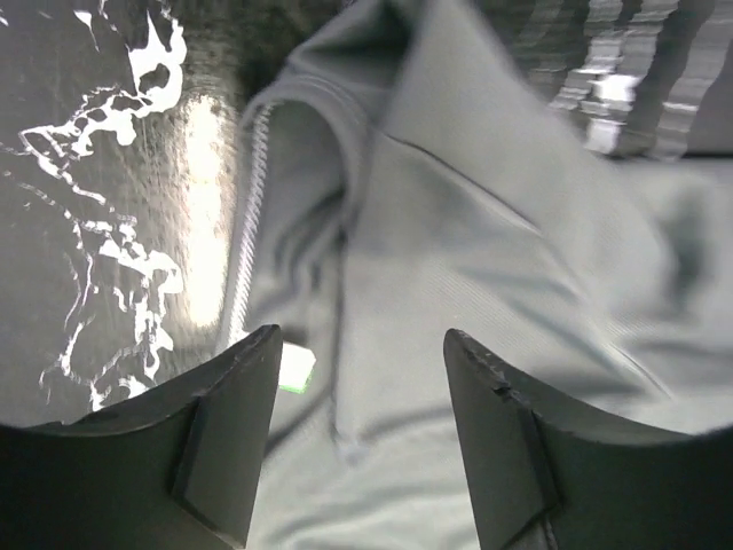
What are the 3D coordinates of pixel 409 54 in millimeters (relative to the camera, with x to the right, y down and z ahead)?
(13, -71, 140)

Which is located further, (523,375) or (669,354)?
(669,354)

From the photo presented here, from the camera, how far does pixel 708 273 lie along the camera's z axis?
0.667ft

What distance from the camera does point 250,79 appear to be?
142 mm

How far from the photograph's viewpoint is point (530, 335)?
0.208m

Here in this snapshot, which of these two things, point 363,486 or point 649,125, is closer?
point 649,125

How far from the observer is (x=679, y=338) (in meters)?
0.220

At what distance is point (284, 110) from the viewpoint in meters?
0.147

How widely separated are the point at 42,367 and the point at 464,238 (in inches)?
7.13

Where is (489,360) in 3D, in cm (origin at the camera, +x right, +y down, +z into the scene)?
(3.0, 2.0, 11.1)

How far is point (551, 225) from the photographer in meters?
0.169

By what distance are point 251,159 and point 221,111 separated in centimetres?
1.8

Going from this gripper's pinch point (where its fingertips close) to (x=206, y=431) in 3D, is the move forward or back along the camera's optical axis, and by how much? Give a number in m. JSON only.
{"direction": "back", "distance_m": 0.066}

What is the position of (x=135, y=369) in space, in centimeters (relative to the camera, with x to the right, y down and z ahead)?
(-10.0, 3.9, 19.0)

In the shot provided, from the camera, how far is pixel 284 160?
0.509ft

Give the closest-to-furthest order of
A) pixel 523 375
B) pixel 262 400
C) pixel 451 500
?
pixel 523 375, pixel 262 400, pixel 451 500

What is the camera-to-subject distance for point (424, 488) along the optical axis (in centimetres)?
25.6

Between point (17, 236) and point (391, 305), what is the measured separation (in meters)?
0.141

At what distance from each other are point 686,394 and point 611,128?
6.52 inches

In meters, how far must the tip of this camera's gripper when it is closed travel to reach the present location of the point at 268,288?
0.050

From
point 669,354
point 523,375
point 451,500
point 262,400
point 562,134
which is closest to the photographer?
point 523,375

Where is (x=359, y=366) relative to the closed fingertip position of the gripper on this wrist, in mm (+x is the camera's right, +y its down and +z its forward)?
(-2, 21, 56)

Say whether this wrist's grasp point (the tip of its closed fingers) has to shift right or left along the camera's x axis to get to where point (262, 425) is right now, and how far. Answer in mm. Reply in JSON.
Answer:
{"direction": "left", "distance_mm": 28}

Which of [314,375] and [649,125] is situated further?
[314,375]

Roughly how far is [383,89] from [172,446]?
0.119 meters

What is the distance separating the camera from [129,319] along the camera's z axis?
0.585 ft

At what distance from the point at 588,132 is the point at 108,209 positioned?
175 mm
